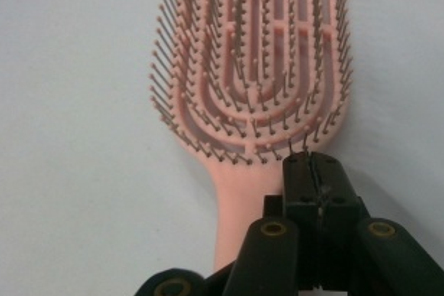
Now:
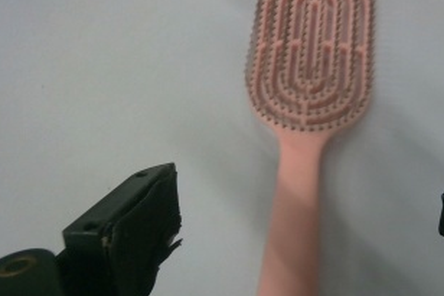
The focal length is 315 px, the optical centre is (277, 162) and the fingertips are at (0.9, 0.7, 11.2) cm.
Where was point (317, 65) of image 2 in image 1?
[266, 58]
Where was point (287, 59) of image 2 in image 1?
[221, 53]
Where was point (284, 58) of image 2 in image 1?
[217, 51]
